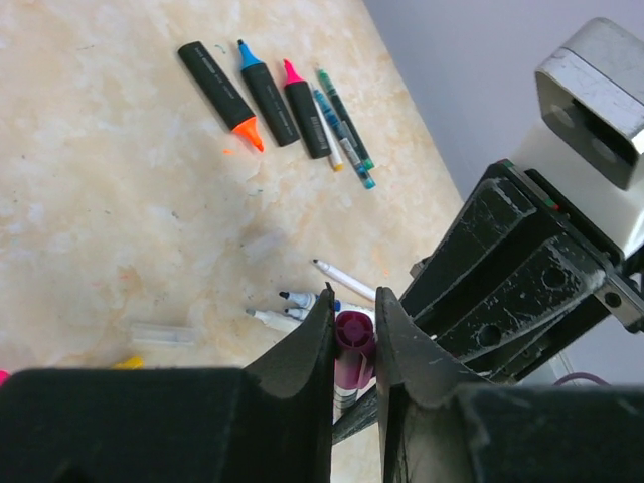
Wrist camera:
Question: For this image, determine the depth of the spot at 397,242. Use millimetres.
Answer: 479mm

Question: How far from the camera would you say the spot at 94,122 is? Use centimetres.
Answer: 30.4cm

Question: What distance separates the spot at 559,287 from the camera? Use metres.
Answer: 0.144m

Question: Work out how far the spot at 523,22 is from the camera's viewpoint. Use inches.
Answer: 19.9in

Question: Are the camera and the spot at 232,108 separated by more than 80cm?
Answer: No

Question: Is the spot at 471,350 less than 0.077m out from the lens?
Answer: No

